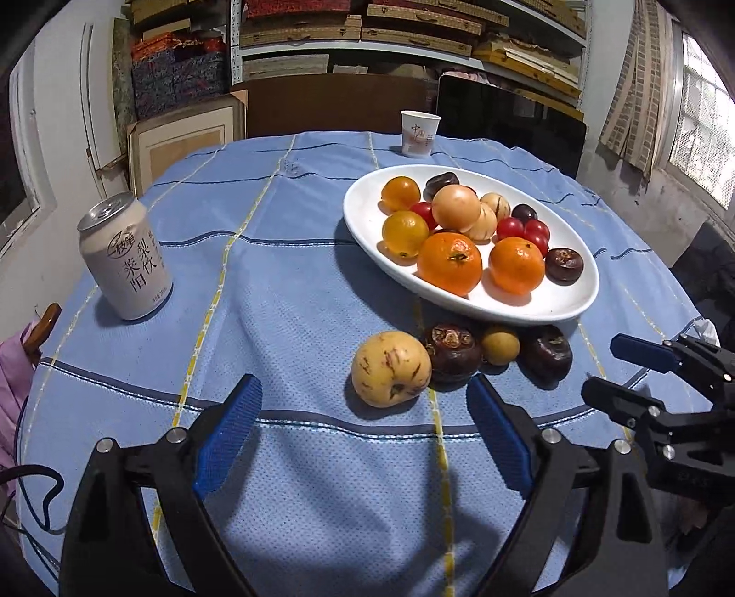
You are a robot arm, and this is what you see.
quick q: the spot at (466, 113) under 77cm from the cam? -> no
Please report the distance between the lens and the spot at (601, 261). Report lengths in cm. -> about 26.1cm
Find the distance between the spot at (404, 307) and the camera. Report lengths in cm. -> about 20.4cm
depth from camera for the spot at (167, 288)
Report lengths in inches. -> about 7.6in
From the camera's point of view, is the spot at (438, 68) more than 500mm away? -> yes
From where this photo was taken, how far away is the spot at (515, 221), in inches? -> about 9.6in
